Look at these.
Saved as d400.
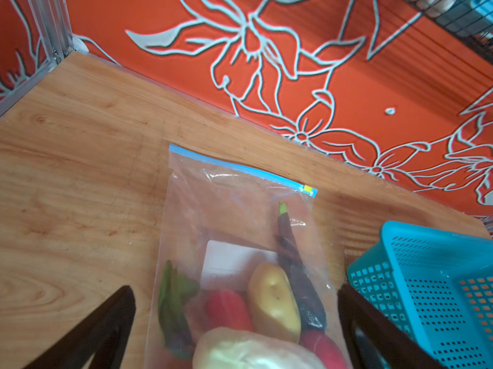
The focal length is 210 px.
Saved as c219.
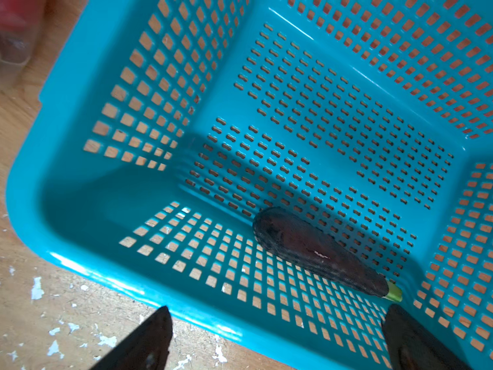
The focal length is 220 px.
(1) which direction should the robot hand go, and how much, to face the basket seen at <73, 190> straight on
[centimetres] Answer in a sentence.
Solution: The move is 11.1 centimeters to the left and 3.3 centimeters up.
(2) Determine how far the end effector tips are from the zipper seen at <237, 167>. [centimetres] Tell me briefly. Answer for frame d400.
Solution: 26.7 centimeters.
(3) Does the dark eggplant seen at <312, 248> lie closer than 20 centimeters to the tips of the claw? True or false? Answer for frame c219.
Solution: True.
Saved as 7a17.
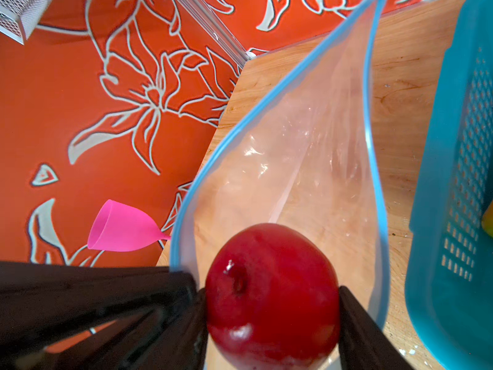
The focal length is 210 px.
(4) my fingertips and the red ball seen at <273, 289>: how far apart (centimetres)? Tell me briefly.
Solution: roughly 2.0 centimeters
